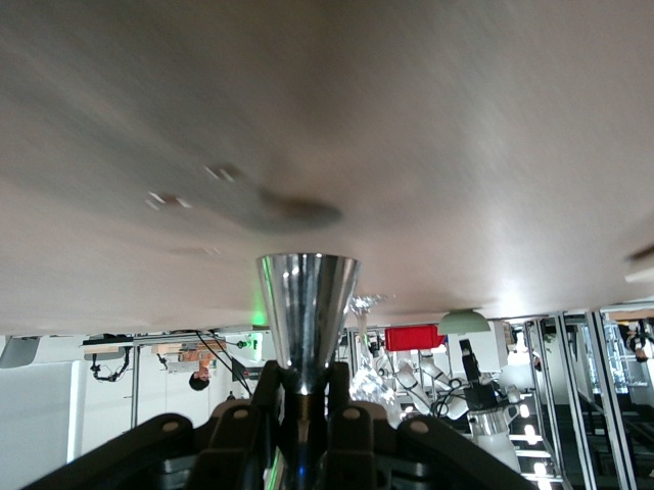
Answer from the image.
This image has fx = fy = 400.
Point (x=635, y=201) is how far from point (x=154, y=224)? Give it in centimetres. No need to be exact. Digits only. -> 19
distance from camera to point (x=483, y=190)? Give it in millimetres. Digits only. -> 134
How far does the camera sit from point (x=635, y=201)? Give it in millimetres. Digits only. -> 158
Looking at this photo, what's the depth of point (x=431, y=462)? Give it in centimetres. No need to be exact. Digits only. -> 10
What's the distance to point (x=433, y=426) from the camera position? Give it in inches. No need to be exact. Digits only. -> 4
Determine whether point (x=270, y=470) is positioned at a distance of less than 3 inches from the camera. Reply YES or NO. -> NO
